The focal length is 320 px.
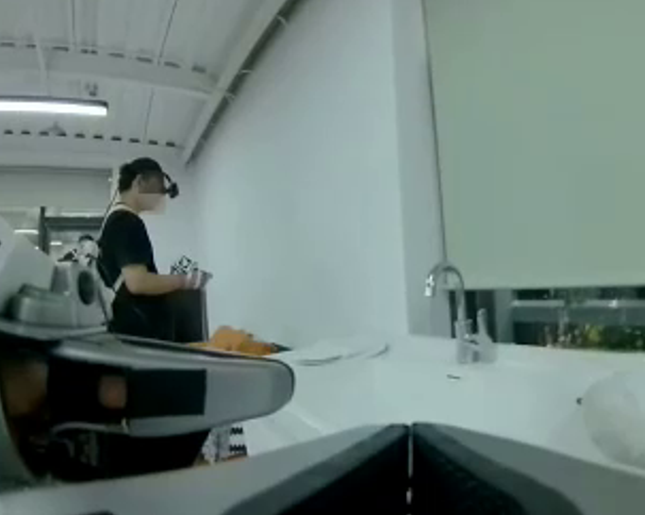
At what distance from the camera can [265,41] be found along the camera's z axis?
2230mm

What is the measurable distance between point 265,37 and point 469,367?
258.4 centimetres

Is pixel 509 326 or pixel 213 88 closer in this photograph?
pixel 509 326

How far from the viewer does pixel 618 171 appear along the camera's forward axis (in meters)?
0.563

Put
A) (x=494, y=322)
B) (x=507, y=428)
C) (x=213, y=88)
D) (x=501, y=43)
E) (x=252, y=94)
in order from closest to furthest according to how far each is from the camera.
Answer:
(x=507, y=428) → (x=501, y=43) → (x=494, y=322) → (x=252, y=94) → (x=213, y=88)

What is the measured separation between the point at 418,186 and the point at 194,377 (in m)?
1.038

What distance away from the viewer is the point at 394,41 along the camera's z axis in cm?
105.3

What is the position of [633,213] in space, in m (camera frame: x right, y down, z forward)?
(0.735, -0.113, 0.537)

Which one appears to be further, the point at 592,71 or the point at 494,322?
the point at 494,322

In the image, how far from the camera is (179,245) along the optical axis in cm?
426.1

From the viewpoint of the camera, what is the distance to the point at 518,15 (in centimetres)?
77.1

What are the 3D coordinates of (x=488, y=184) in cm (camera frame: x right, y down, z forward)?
(51.4, -23.9, 90.6)

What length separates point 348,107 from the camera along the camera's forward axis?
127.2 centimetres

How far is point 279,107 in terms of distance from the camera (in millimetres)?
1877

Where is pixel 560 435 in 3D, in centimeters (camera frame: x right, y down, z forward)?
(32.8, 26.6, 34.2)

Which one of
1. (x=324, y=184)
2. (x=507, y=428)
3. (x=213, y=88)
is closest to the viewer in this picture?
(x=507, y=428)

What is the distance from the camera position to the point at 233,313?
2655mm

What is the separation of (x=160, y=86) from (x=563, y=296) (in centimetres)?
327.6

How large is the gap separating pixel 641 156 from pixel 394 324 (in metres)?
0.881

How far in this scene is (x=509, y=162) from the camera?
0.838 metres

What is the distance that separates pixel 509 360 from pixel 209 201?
320.5cm

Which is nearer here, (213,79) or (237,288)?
(237,288)

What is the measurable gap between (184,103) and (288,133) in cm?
218.0
